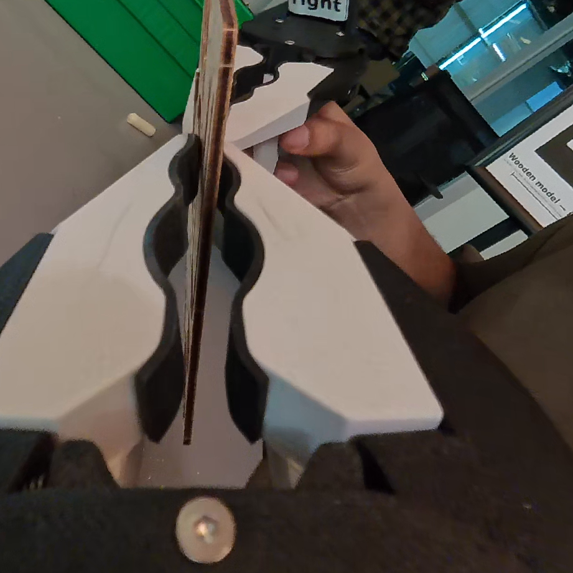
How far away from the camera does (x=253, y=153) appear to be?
0.237 m

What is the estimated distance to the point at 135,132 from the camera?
38.8cm

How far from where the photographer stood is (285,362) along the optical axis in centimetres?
7.6

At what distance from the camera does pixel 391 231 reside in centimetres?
38.3

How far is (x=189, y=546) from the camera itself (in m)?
0.055
